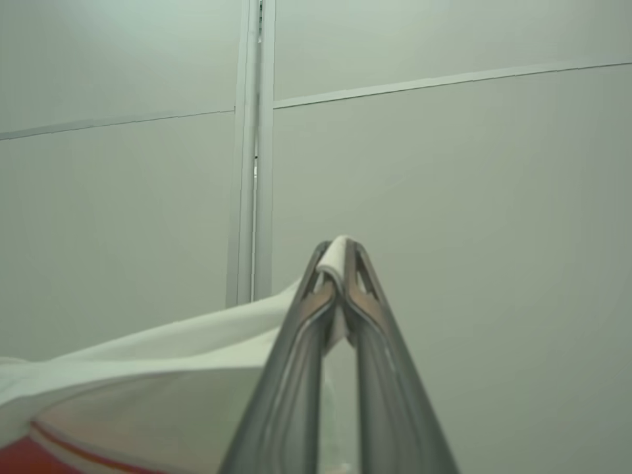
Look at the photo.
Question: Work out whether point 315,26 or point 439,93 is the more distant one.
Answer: Point 315,26.

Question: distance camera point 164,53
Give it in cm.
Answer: 70.3 centimetres.

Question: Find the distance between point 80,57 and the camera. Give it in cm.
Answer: 75.6 centimetres.

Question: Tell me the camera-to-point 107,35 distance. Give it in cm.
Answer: 75.2 centimetres.

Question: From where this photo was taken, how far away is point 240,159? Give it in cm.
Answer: 61.4 centimetres.

